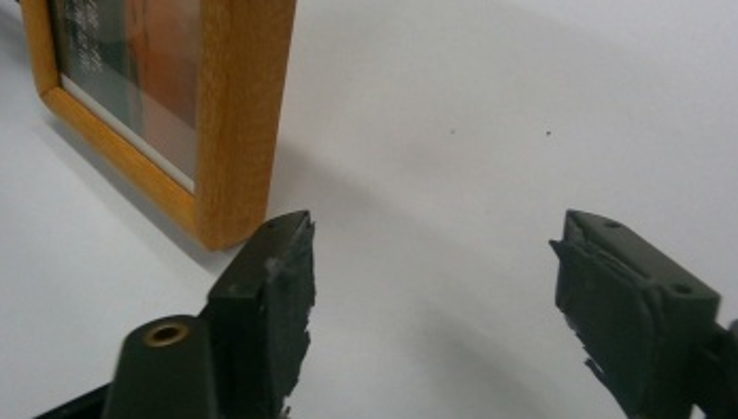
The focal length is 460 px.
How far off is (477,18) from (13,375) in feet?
0.782

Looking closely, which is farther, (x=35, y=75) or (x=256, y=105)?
(x=35, y=75)

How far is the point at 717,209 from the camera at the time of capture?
16.0 centimetres

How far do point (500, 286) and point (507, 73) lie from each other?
0.108m

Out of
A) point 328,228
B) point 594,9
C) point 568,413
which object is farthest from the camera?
point 594,9

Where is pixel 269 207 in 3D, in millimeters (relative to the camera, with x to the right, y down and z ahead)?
(-37, -1, 174)

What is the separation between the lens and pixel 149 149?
164 millimetres

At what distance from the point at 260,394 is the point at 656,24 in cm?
25.4

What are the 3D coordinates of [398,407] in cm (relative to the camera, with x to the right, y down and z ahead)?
(0.9, 5.6, 12.9)

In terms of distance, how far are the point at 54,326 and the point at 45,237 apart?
38 millimetres

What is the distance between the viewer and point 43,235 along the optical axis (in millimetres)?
174

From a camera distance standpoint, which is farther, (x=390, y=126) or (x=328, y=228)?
(x=390, y=126)

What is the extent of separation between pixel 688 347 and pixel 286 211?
13.3cm

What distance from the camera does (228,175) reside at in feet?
0.455

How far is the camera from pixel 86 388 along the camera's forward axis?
0.139 meters

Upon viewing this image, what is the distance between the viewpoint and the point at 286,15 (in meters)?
0.122

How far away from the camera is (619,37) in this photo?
0.724 ft

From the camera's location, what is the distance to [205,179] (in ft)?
0.460

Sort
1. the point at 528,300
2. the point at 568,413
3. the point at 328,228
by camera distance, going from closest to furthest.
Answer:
1. the point at 568,413
2. the point at 528,300
3. the point at 328,228

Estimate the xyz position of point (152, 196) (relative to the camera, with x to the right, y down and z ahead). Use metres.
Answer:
(-0.074, -0.004, 0.162)

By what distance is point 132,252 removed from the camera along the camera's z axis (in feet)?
0.546

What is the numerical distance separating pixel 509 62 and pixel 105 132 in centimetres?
17.2
